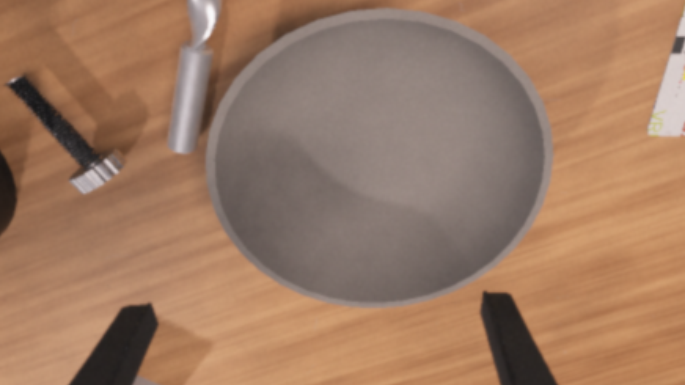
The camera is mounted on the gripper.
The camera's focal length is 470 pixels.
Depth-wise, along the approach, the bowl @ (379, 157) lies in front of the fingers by 3.5 in.
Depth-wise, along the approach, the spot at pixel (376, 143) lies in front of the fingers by 3.5 in.
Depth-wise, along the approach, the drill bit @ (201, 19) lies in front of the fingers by 3.4 in.
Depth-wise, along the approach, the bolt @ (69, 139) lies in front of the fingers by 3.2 in.
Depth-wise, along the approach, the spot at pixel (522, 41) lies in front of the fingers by 3.8 in.
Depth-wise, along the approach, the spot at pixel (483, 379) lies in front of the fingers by 3.5 in.
